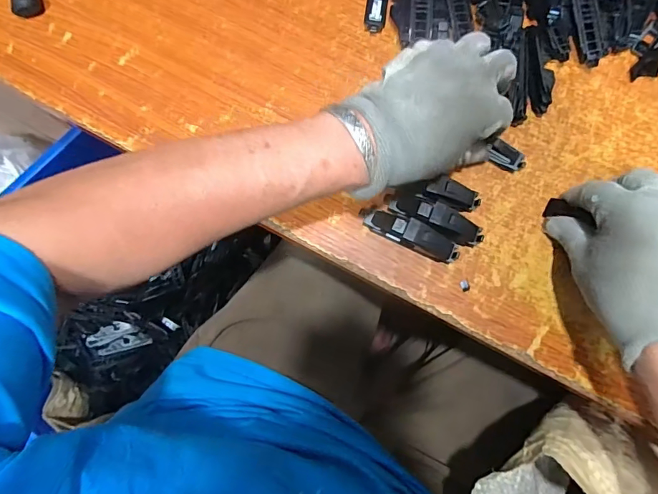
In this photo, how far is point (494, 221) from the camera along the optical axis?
361mm

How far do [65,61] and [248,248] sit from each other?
1.414ft

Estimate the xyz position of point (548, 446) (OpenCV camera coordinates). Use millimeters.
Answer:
(159, 142, 331)

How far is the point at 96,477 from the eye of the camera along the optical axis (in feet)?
0.720

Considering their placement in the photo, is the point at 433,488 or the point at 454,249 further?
the point at 433,488

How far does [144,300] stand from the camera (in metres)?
0.720

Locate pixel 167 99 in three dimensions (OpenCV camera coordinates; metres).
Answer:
(-0.140, -0.129, 0.380)

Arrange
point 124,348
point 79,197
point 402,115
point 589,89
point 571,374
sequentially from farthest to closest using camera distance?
1. point 124,348
2. point 589,89
3. point 571,374
4. point 402,115
5. point 79,197

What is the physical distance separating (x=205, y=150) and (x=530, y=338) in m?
0.275

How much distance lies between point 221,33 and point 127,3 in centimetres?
9.2

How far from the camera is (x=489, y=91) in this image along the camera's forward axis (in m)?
0.293

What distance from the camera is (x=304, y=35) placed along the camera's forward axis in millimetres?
389

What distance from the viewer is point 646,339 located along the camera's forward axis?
0.259m

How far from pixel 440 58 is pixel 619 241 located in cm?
16.5

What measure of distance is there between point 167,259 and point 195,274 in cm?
46.8

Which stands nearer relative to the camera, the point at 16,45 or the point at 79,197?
the point at 79,197

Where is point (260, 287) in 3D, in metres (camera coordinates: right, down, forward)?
(-0.070, 0.040, 0.469)

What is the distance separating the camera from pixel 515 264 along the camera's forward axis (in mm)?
356

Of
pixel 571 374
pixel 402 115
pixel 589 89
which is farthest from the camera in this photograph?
pixel 589 89

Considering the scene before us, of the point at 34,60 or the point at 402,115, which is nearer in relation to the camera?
the point at 402,115

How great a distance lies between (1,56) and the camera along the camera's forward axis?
389mm

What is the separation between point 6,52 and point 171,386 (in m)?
0.334

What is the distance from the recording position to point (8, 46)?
388 millimetres
